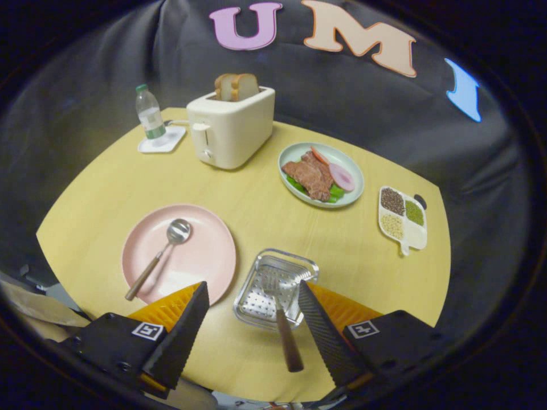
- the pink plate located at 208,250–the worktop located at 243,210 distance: 109 mm
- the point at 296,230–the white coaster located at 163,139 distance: 462 mm
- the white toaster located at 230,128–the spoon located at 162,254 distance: 280 mm
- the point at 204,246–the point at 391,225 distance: 369 mm
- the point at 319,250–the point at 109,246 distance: 431 mm
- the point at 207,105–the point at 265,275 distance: 350 mm
